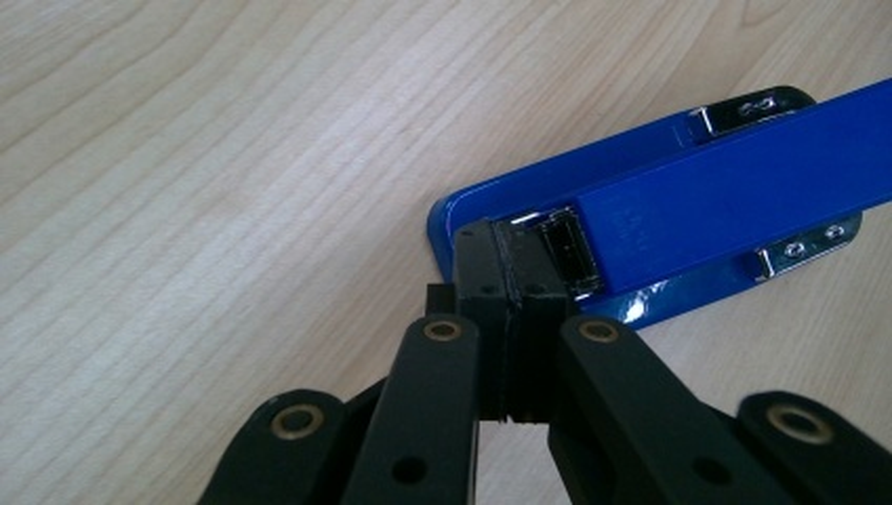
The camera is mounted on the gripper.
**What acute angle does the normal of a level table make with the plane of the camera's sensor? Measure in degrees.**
73 degrees

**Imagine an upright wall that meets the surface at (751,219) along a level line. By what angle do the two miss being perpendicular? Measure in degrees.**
15 degrees

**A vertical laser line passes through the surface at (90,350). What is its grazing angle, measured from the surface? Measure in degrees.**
90 degrees

